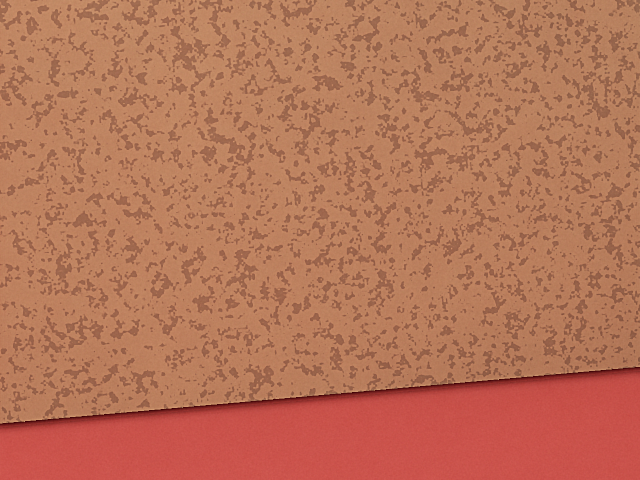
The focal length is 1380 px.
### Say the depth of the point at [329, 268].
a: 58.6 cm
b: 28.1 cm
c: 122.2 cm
b: 28.1 cm

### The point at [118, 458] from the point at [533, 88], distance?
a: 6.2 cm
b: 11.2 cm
b: 11.2 cm

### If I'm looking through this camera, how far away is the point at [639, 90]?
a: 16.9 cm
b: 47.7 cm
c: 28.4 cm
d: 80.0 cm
c: 28.4 cm

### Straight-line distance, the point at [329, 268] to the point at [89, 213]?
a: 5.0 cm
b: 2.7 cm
a: 5.0 cm

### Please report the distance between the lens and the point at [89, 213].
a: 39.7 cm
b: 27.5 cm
b: 27.5 cm

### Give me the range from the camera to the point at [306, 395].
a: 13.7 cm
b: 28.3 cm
b: 28.3 cm

